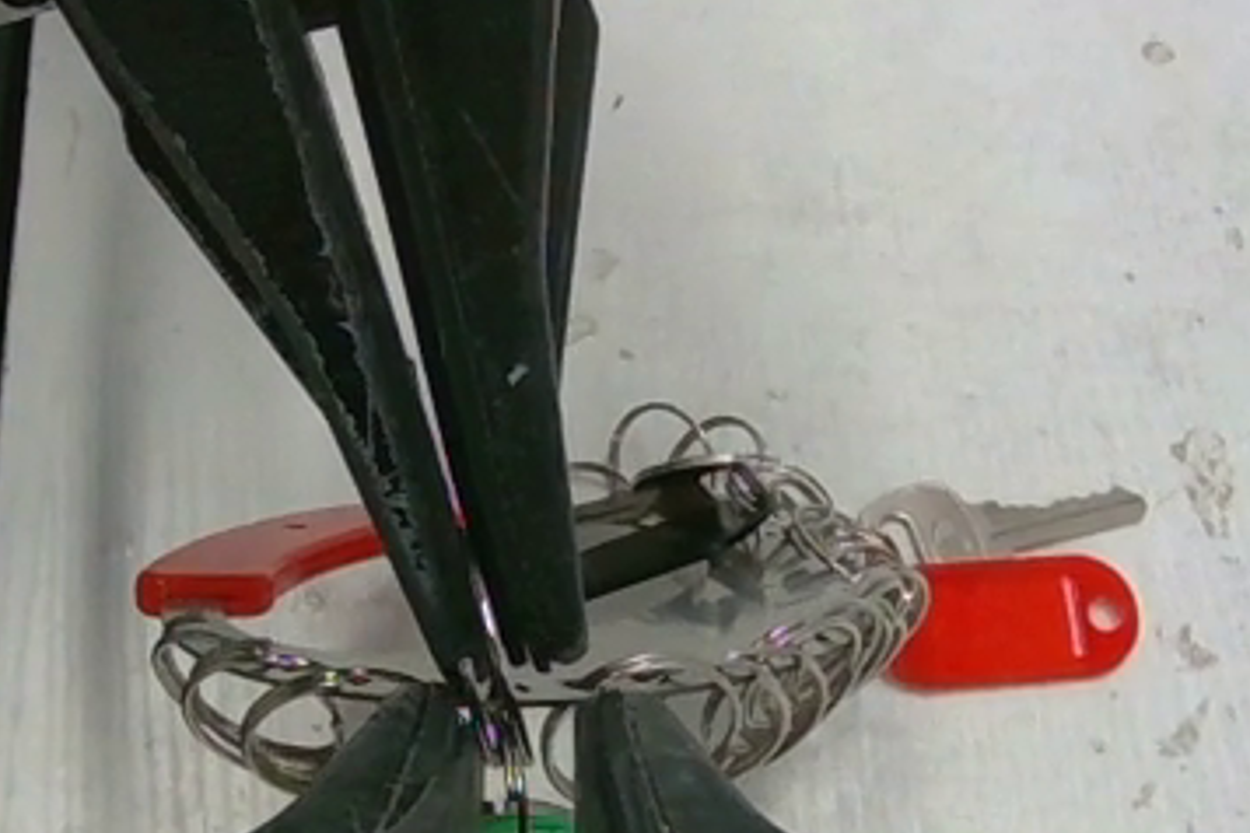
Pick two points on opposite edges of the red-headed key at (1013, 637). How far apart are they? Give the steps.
Physical size ≈ 2.4 cm
Endpoints: (1010, 556), (1015, 689)
Size in pixels = √((1015 - 1010)² + (689 - 556)²) = 133 px
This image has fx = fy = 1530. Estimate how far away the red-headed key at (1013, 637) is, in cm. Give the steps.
Depth = focal length · physical size / size in pixels = 1530 · 2.4 / 133 = 27.6 cm
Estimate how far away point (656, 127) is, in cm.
31.3
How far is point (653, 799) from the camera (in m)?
0.111
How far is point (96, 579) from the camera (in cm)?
27.2
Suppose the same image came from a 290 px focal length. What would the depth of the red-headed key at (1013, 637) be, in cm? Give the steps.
Depth = focal length · physical size / size in pixels = 290 · 2.4 / 133 = 5.2 cm
